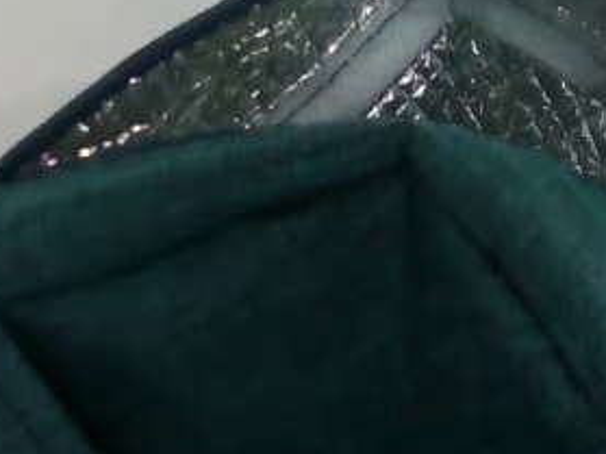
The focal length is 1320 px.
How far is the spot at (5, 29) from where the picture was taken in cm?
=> approximately 38.2 centimetres
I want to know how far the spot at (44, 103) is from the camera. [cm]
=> approximately 38.1 centimetres
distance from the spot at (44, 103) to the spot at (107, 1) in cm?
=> approximately 5.2 centimetres
